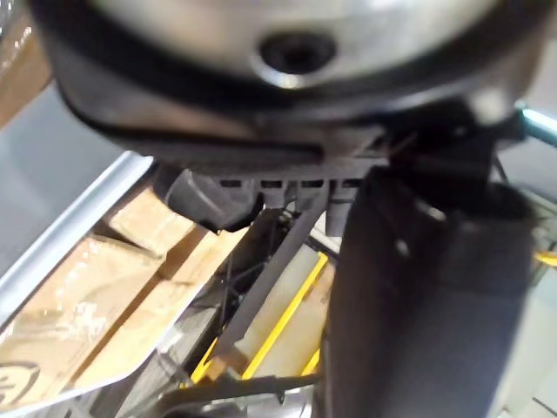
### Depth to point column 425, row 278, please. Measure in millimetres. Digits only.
46

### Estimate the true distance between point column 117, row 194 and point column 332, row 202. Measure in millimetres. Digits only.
303

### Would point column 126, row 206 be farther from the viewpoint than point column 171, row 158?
Yes.

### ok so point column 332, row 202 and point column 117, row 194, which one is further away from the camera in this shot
point column 117, row 194

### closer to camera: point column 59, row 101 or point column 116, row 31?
point column 116, row 31

